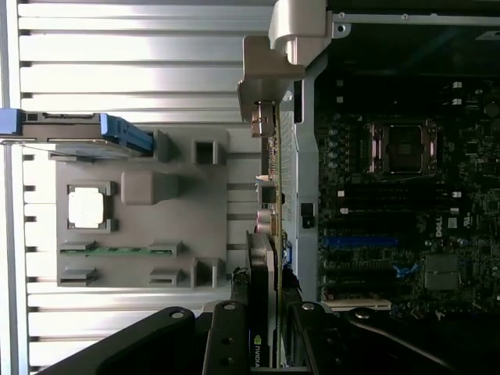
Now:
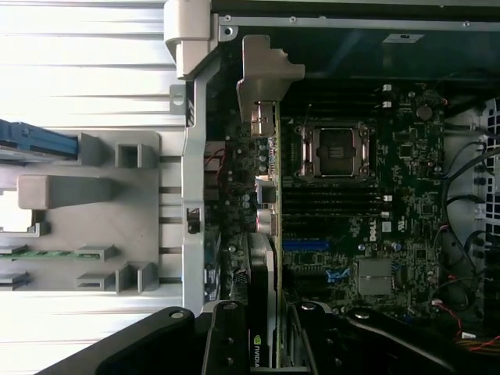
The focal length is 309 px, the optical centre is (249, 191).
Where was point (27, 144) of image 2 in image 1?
[125, 139]
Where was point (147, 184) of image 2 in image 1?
[215, 181]
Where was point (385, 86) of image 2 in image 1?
[455, 83]
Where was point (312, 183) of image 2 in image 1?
[381, 179]
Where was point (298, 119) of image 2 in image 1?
[367, 117]
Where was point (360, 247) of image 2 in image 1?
[427, 243]
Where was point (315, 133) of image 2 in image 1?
[384, 131]
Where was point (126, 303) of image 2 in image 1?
[194, 299]
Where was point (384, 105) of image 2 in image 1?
[454, 103]
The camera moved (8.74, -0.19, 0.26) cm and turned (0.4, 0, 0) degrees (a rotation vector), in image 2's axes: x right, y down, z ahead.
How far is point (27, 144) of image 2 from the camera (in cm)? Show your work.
Match in image 1: (125, 139)
Lens distortion: small
With the camera's turn undone = (125, 139) rotated by (-0.4, 0, 0) degrees = (125, 141)
Shift in x = 125 − 27 = 98 px
Pixels from centre = 125 − 249 = -124 px
Depth = (focal length × move right − pixels from centre × move ahead) ÷ shift = (309 × 8.74 − (-124) × 0.26) ÷ 98 = (2700.66 − (-32.24)) ÷ 98 = 2732.9 ÷ 98 = 27.9 cm
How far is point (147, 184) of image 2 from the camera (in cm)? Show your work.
Match in image 1: (215, 181)
Lens distortion: small
With the camera's turn undone = (215, 181) rotated by (-0.4, 0, 0) degrees = (215, 183)
Shift in x = 215 − 147 = 68 px
Pixels from centre = 215 − 249 = -34 px
Depth = (focal length × move right − pixels from centre × move ahead) ÷ shift = (309 × 8.74 − (-34) × 0.26) ÷ 68 = (2700.66 − (-8.84)) ÷ 68 = 2709.5 ÷ 68 = 39.8 cm
